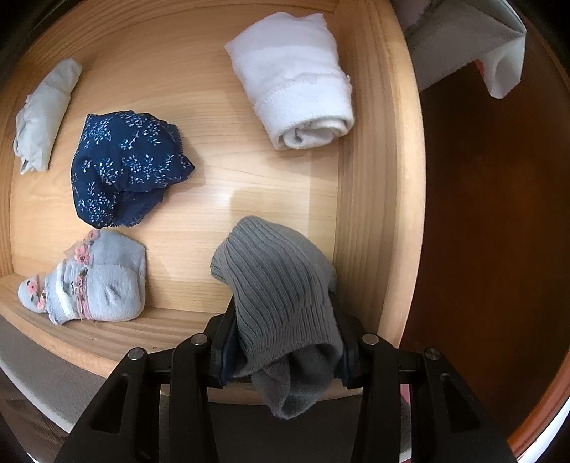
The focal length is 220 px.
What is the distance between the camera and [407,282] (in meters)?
0.092

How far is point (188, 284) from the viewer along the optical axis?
0.549 ft

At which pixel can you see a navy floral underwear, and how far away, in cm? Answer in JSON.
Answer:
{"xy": [124, 167], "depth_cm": 10.3}

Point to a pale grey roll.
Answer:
(42,114)

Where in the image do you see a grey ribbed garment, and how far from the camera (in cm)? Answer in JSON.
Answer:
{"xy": [278, 281], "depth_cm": 9.6}

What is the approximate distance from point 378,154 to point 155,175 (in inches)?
5.15

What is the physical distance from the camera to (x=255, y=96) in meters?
0.114

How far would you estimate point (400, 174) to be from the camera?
87 millimetres

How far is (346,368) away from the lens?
69mm

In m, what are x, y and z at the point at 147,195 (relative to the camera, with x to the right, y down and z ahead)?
(-0.100, -0.034, 0.138)

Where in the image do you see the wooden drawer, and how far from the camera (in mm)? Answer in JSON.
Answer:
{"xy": [377, 199], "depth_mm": 108}

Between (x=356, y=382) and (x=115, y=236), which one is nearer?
(x=356, y=382)

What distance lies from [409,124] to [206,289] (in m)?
0.179

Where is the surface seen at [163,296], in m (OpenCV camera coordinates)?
(-0.104, 0.048, 0.166)

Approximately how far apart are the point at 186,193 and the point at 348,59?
0.169 meters

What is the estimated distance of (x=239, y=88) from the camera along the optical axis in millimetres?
146

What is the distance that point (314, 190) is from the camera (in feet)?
0.545

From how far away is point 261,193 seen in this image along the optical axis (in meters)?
0.162

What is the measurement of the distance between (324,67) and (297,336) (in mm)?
143

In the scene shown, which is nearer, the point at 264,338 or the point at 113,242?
the point at 264,338

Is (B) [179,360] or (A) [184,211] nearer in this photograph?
(B) [179,360]
